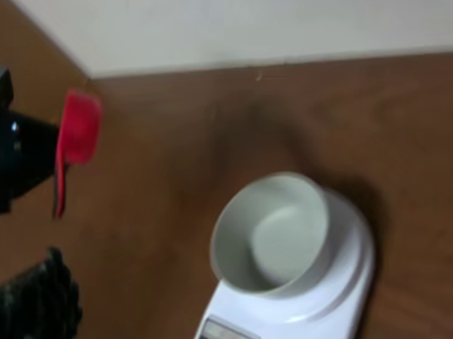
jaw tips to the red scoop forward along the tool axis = 9 in
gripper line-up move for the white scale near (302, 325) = right 1 in, then down 9 in
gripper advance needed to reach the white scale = 7 in
